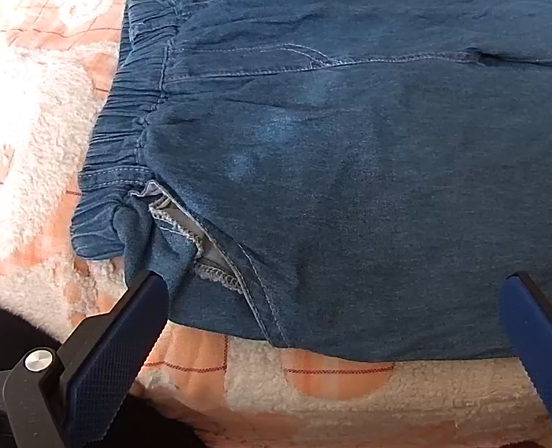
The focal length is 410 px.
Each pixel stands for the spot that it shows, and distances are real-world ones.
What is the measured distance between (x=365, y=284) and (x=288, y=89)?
0.116 meters

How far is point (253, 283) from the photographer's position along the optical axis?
0.160 meters

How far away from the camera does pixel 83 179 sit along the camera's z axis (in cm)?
18.6

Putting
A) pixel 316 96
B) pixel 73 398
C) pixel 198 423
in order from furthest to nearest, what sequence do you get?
pixel 316 96 → pixel 198 423 → pixel 73 398

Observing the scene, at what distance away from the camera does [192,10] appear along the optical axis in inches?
9.99

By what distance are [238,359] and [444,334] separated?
0.090m

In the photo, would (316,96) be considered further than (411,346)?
Yes

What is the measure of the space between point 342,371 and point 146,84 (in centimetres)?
18.1

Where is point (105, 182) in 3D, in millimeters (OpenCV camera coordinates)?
(-81, -17, 181)

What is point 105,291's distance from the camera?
7.36 inches

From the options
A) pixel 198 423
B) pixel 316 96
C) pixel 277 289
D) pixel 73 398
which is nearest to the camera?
pixel 73 398

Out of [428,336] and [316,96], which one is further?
[316,96]

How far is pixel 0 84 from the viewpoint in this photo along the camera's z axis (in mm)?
245

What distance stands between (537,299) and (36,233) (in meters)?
0.224

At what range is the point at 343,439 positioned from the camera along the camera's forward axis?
0.632ft

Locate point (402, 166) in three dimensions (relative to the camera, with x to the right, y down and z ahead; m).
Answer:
(0.062, -0.028, 0.192)

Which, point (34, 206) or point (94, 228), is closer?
point (94, 228)

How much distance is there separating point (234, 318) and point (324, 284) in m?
0.040

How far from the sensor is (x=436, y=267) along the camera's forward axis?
0.171m

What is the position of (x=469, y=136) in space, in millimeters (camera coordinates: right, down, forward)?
(106, -47, 203)

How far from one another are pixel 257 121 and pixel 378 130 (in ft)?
0.208

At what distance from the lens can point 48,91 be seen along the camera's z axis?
0.780 feet

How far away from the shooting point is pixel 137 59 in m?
0.228
